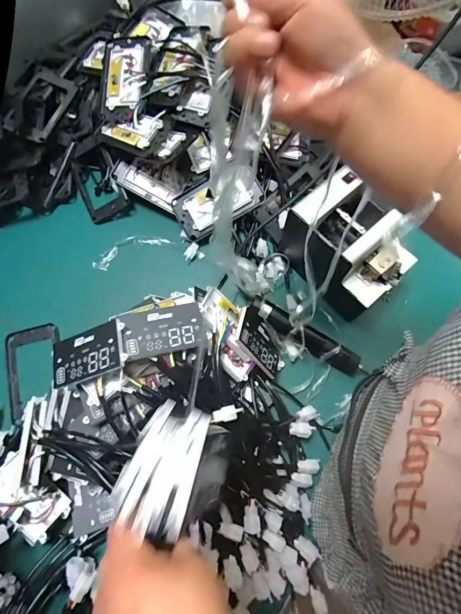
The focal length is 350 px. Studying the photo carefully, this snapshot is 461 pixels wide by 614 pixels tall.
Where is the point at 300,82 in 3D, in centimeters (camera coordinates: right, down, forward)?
(5.0, -16.0, 24.7)

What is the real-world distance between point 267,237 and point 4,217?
0.511 m

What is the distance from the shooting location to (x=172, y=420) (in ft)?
0.783

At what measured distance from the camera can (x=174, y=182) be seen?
653mm

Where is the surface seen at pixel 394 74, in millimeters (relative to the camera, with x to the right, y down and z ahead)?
(111, -158, 235)

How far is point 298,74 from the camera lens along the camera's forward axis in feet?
0.817

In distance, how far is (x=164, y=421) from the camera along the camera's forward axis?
0.237m

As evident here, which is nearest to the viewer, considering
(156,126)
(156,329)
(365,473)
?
(365,473)

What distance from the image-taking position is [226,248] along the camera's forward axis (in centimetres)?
62.9

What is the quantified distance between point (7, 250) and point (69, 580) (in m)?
0.552

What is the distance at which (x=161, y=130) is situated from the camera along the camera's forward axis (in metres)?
0.605

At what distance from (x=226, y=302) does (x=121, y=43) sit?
534 millimetres

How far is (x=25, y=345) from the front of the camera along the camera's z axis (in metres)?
0.595

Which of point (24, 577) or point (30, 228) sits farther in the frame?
point (30, 228)

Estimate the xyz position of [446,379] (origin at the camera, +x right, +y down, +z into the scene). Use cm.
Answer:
(15.4, 5.2, 24.8)

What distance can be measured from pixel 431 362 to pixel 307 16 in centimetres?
25.5

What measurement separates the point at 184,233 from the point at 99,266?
0.168 metres

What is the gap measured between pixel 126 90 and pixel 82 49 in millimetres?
245

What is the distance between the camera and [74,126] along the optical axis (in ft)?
2.339

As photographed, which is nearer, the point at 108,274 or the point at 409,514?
the point at 409,514

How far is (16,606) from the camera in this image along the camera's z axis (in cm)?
45.2

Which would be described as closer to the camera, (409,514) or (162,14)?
(409,514)

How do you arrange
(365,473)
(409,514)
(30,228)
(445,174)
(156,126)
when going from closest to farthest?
1. (409,514)
2. (445,174)
3. (365,473)
4. (156,126)
5. (30,228)
